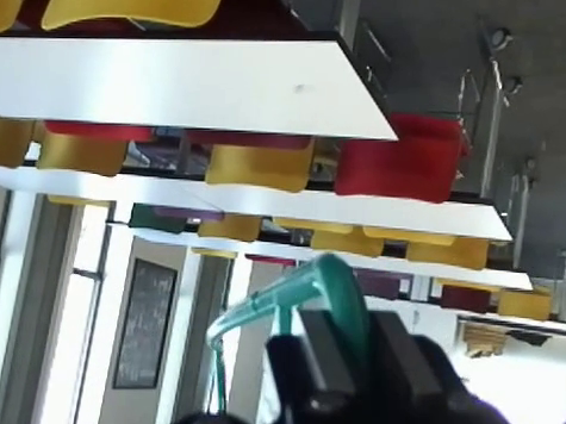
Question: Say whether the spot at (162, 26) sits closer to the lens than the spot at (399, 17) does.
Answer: yes

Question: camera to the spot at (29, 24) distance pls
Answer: 2.15 meters

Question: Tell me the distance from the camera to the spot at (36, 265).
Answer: 5.93 meters

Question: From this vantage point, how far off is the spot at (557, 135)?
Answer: 4.24 meters

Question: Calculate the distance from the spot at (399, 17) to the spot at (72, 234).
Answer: 3.64 meters

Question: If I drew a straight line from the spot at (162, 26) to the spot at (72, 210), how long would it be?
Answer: 4.38 meters

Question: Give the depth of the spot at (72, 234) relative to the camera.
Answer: 6.10 meters

